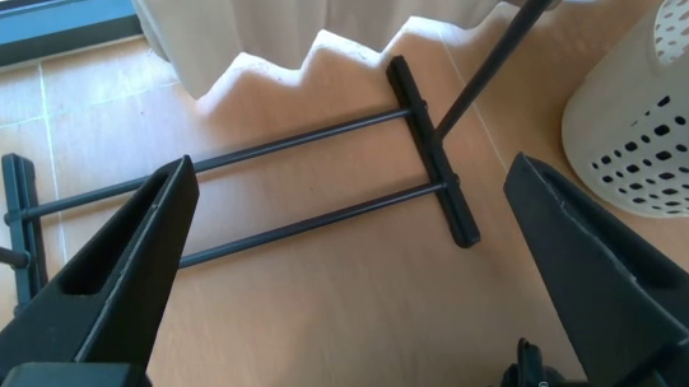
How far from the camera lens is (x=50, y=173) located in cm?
75.1

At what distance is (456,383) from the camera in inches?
28.08

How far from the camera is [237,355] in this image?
690 mm

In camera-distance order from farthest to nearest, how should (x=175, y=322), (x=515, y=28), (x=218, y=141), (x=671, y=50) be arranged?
(x=218, y=141) → (x=175, y=322) → (x=671, y=50) → (x=515, y=28)

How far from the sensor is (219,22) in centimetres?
69.4

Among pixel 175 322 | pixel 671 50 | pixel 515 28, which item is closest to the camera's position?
pixel 515 28

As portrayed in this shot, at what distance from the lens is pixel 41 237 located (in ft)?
2.357

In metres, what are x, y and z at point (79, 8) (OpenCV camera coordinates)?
(-0.527, -0.369, 0.793)

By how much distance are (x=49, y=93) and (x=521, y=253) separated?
97.2 cm

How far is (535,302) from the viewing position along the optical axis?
2.523ft

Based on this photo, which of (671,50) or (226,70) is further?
(226,70)

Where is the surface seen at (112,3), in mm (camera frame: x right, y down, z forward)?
(-465, -382, 804)

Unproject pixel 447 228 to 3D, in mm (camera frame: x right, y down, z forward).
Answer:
(193, 65, 799)

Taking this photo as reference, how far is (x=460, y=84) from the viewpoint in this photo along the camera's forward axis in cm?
90.2

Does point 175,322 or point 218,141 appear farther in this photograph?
point 218,141

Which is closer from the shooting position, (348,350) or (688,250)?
(348,350)

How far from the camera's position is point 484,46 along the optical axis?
0.940 m

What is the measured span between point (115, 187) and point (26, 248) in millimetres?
172

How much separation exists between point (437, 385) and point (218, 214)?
483 mm

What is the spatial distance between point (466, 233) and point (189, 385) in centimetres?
53.9

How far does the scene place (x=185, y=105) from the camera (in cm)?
82.6

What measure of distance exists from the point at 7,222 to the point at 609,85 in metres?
1.049

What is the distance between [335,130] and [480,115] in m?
0.310
